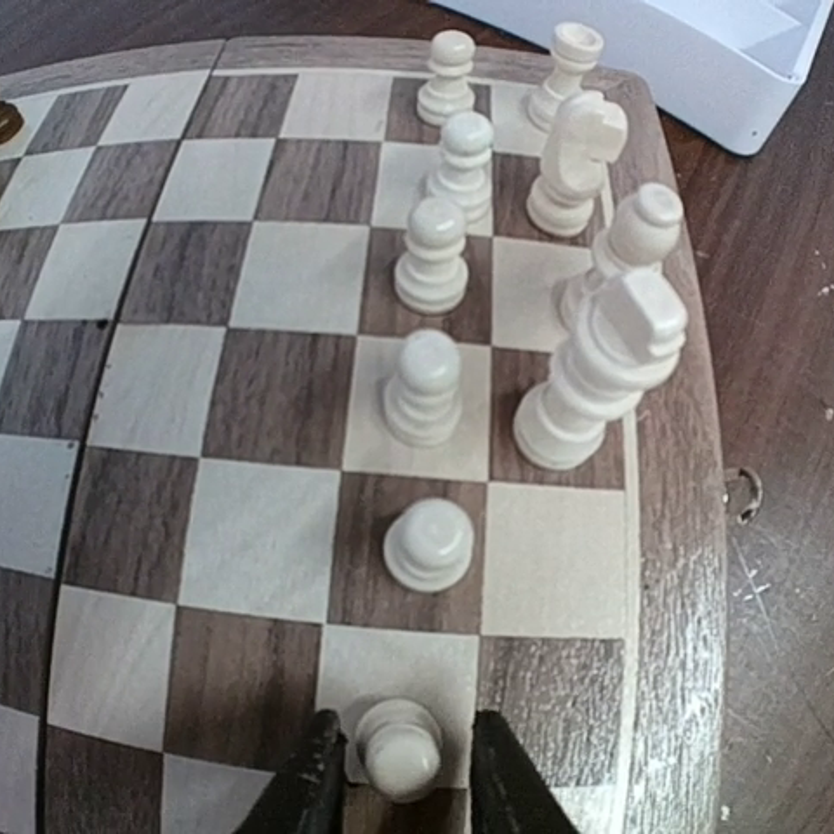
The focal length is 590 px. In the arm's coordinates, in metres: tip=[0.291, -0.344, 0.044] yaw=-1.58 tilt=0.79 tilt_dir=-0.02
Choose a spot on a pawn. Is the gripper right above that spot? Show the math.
Pawn: at (431, 270)
Where the gripper would land: (410, 737)
Offset right in the image ≈ 0.004 m
Offset up in the image ≈ 0.091 m
Image right, in the arm's axes = (cos(yaw), sin(yaw)) = (cos(-1.58), sin(-1.58)) = (-0.009, -1.000)
Image up, in the arm's axes = (-sin(yaw), cos(yaw)) = (1.000, -0.009)
Move = offset right × image right + offset up × image up = 0.004 × (-0.009, -1.000) + 0.091 × (1.000, -0.009) = (0.091, -0.005) m
New position = tip + move = (0.291, -0.344) + (0.091, -0.005) = (0.382, -0.349) m
Length of the move = √(0.091² + (-0.005)²) = 0.091 m
Lined up (within 0.02 m)? 0.091 ≥ 0.02, so no
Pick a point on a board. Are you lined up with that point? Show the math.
Board: at (119, 534)
Where the gripper would land: (410, 737)
Offset right in the image ≈ -0.060 m
Offset up in the image ≈ 0.035 m
Image right, in the arm's axes = (cos(yaw), sin(yaw)) = (cos(-1.58), sin(-1.58)) = (-0.009, -1.000)
Image up, in the arm's axes = (-sin(yaw), cos(yaw)) = (1.000, -0.009)
Move = offset right × image right + offset up × image up = -0.060 × (-0.009, -1.000) + 0.035 × (1.000, -0.009) = (0.036, 0.060) m
New position = tip + move = (0.291, -0.344) + (0.036, 0.060) = (0.327, -0.284) m
Length of the move = √(0.036² + 0.060²) = 0.070 m
Lined up (within 0.02 m)? 0.070 ≥ 0.02, so no
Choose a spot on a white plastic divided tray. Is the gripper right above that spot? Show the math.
White plastic divided tray: at (725, 65)
Where the gripper would land: (410, 737)
Offset right in the image ≈ 0.109 m
Offset up in the image ≈ 0.192 m
Image right, in the arm's axes = (cos(yaw), sin(yaw)) = (cos(-1.58), sin(-1.58)) = (-0.009, -1.000)
Image up, in the arm's axes = (-sin(yaw), cos(yaw)) = (1.000, -0.009)
Move = offset right × image right + offset up × image up = 0.109 × (-0.009, -1.000) + 0.192 × (1.000, -0.009) = (0.191, -0.111) m
New position = tip + move = (0.291, -0.344) + (0.191, -0.111) = (0.482, -0.455) m
Length of the move = √(0.191² + (-0.111)²) = 0.221 m
Lined up (within 0.02 m)? 0.221 ≥ 0.02, so no
